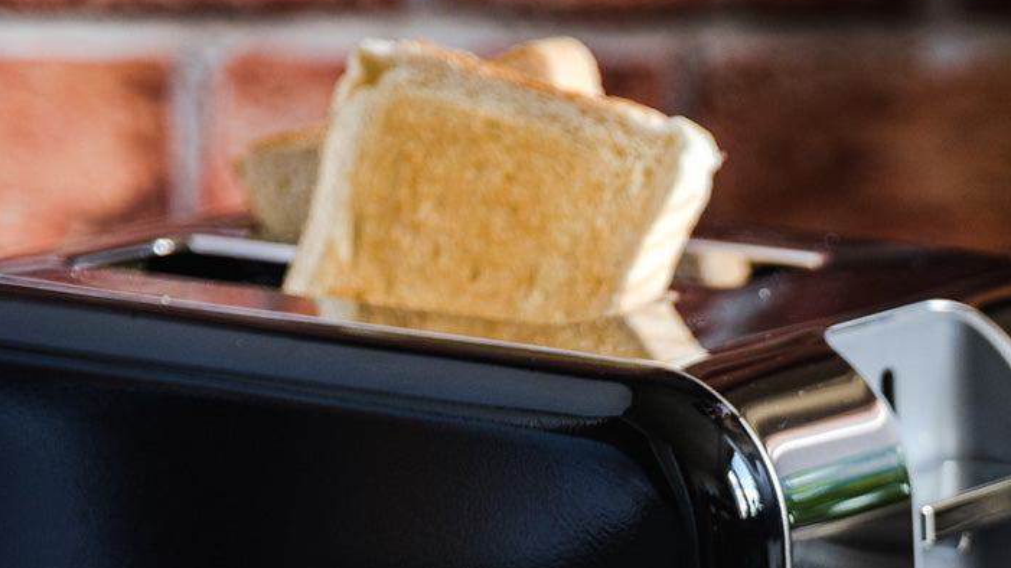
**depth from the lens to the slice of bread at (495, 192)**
Estimated at 88 centimetres.

